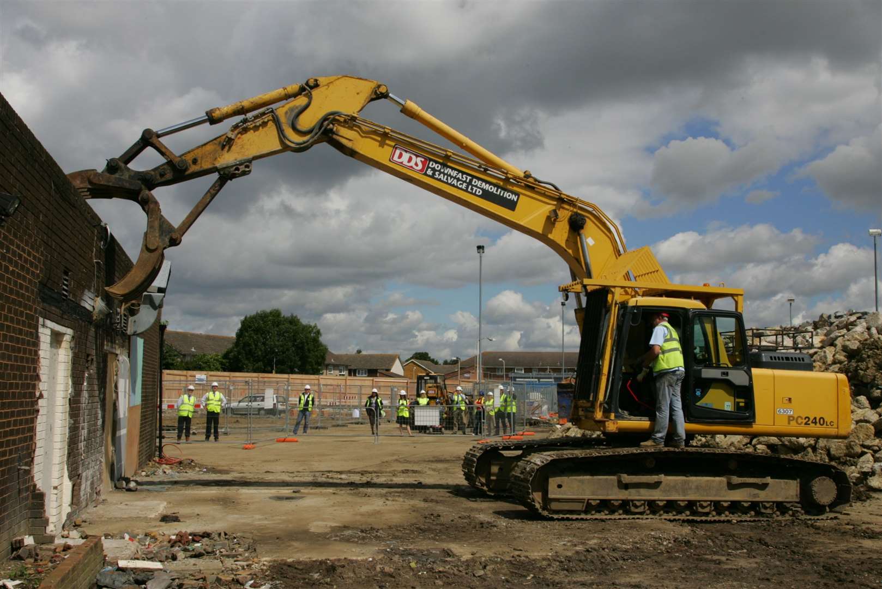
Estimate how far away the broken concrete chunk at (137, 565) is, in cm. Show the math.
Endpoints: (117, 564), (163, 566)
Real size ≈ 38.8 cm
Size in the image = sqrt((163 - 117)^2 + (566 - 564)^2) = 46 px
Focal length ≈ 800 px
Distance = focal length * real size / size in the image = 800 * 38.8 / 46 = 674.8 cm
